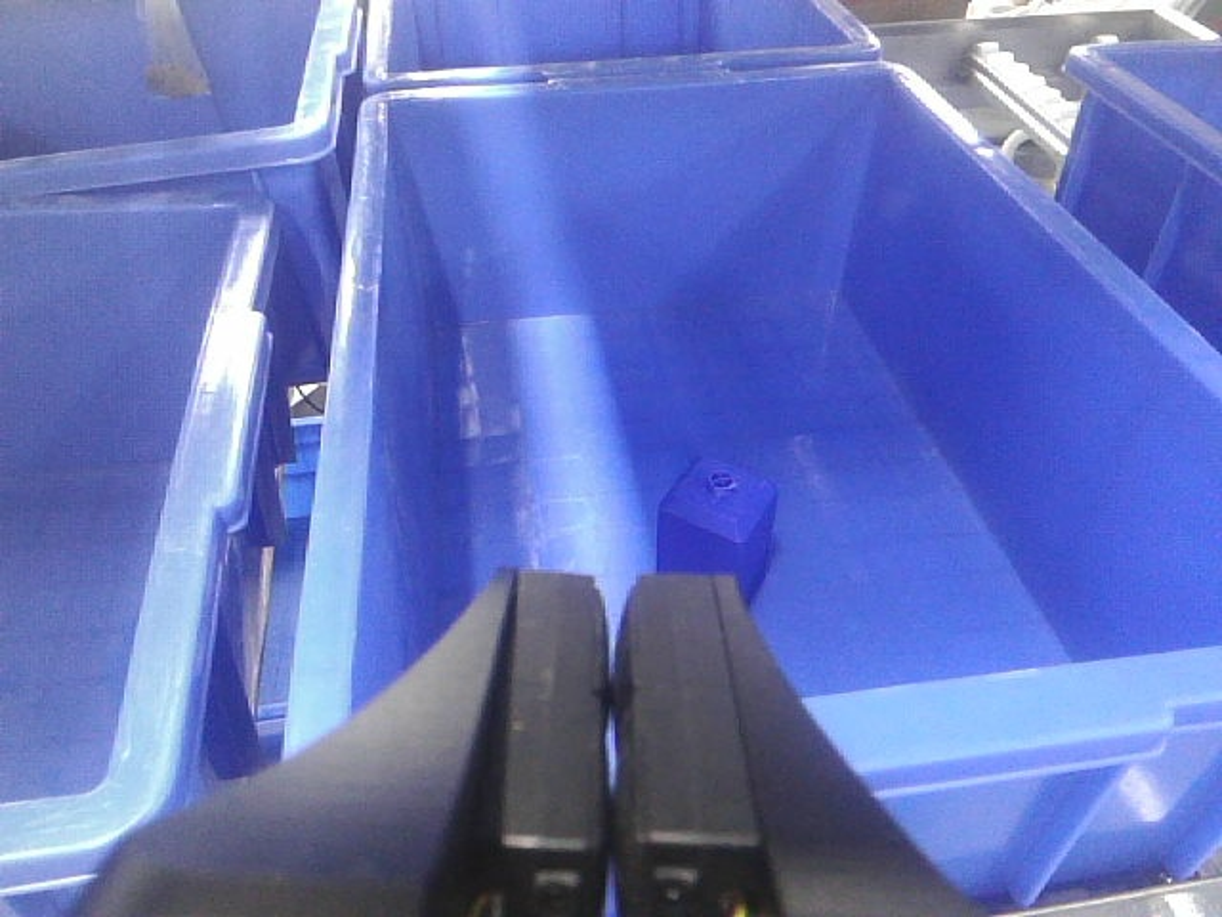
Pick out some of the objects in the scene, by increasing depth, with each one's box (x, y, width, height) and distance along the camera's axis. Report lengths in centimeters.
- blue plastic bin: [286, 65, 936, 837]; 51.4 cm
- blue plastic bin: [0, 195, 275, 701]; 52.2 cm
- blue plastic bin: [1058, 42, 164, 304]; 58.1 cm
- blue plastic bin: [0, 0, 361, 382]; 74.3 cm

